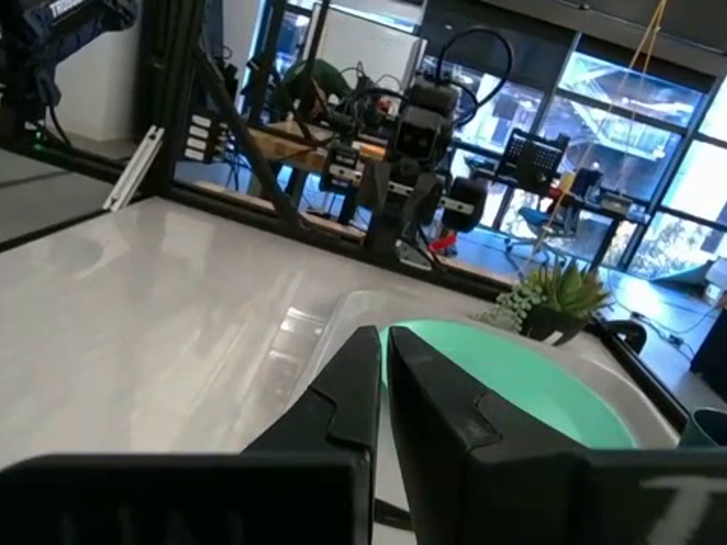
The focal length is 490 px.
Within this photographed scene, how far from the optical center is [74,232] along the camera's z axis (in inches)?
21.30

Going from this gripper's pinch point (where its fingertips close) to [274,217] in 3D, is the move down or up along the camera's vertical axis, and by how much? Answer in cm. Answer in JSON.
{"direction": "up", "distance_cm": 10.4}

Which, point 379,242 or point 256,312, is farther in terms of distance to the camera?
point 379,242

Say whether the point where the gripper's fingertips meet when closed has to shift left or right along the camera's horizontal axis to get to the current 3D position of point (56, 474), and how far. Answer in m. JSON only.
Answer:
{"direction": "left", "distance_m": 0.028}

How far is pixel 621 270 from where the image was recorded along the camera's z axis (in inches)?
187.43

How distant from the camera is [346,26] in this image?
328.7 cm

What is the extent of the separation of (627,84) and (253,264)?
4741 millimetres

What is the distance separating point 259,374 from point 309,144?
138.0cm

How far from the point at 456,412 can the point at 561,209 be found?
4.586 m

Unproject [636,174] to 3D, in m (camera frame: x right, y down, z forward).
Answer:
(2.479, -0.887, 4.520)

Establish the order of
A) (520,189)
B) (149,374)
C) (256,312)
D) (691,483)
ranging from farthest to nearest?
1. (520,189)
2. (256,312)
3. (149,374)
4. (691,483)

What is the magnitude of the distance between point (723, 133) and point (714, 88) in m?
0.404

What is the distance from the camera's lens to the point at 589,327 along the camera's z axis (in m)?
0.755

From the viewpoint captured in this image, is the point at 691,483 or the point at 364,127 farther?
the point at 364,127

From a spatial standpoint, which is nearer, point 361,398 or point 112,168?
point 361,398

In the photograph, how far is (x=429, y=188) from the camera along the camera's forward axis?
0.552 metres

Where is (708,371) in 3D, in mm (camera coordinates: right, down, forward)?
(2162, 624, 3132)

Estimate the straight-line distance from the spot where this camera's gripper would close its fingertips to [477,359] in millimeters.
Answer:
444

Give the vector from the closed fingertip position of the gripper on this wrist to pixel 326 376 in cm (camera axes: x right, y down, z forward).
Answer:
(-1.3, -0.2, -3.0)

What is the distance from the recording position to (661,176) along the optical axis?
450.4 centimetres

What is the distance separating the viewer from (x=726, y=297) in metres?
4.485

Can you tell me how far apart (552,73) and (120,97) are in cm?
369.2

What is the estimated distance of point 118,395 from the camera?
329 mm

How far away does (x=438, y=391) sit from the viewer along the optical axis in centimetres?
7.6

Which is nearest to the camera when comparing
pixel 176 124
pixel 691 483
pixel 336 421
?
pixel 691 483

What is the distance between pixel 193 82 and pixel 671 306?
15.433 ft

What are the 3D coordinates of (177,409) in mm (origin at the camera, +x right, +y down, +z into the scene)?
(-129, 95, 335)
